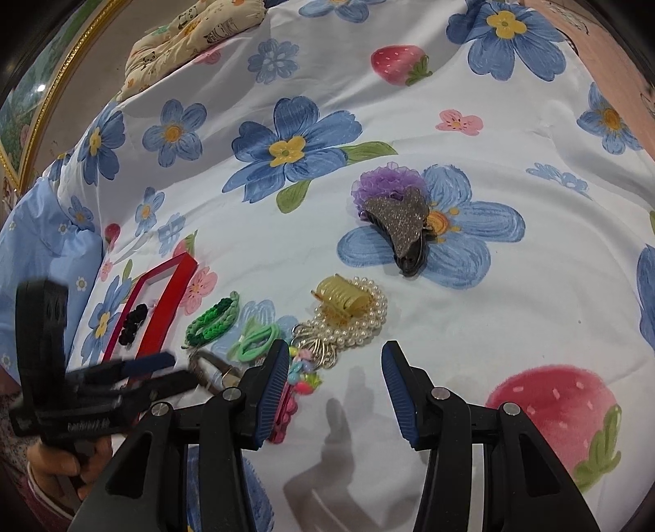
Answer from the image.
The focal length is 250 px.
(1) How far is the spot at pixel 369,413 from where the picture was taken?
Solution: approx. 14.9 centimetres
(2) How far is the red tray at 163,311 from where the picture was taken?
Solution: approx. 29.1 centimetres
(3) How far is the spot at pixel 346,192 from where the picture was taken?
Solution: approx. 30.8 centimetres
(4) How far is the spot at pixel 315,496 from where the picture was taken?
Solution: approx. 11.7 centimetres
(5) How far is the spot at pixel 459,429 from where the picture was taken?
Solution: approx. 5.8 centimetres
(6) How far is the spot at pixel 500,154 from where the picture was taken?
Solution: approx. 25.6 centimetres
